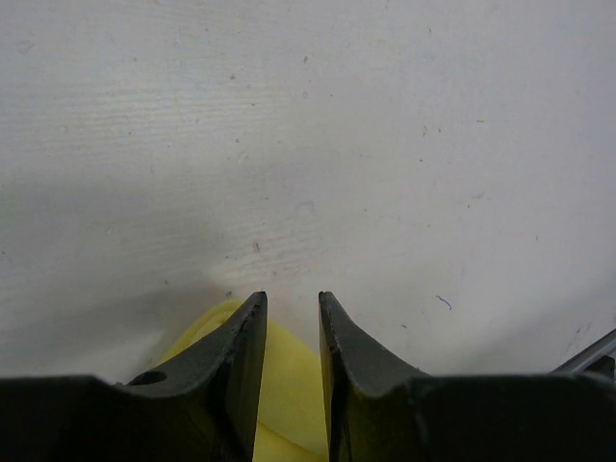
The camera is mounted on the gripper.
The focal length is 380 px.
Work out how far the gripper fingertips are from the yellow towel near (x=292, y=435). Measured at the fingertips, my distance to the yellow towel near (x=292, y=435) is 10.6 centimetres.
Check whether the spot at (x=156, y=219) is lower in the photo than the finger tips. No.
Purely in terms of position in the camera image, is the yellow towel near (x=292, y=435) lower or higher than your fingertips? In the camera image, the yellow towel near (x=292, y=435) appears lower than the fingertips.
